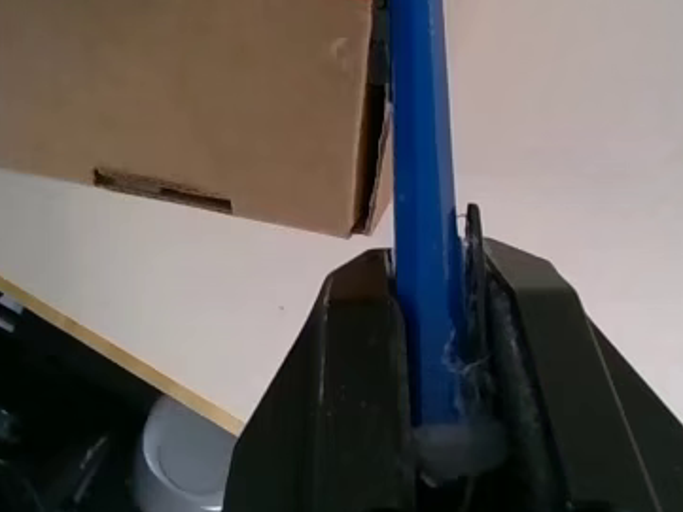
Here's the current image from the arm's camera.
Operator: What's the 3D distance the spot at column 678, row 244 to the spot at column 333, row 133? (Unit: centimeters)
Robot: They're about 12.7 centimetres apart.
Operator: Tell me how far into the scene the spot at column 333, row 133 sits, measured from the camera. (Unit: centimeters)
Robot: About 12.9 centimetres from the camera.
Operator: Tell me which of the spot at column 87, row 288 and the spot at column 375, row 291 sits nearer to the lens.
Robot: Going with the spot at column 375, row 291.
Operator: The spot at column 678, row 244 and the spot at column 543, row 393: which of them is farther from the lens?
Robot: The spot at column 678, row 244 is further.
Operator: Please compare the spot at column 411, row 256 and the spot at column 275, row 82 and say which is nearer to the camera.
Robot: The spot at column 411, row 256 is closer to the camera.
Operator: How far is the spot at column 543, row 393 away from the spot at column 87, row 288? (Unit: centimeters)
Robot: Around 25.1 centimetres, point to point.
